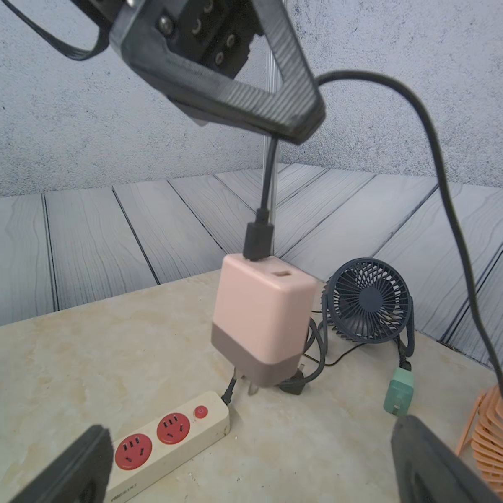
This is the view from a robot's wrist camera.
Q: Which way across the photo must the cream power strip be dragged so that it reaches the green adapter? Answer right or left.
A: right
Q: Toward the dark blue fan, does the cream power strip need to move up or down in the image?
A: up
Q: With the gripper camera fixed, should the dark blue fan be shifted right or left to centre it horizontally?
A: left
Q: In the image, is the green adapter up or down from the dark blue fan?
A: down
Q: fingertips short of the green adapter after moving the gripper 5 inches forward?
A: Yes
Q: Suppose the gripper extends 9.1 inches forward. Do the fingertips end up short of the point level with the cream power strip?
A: No
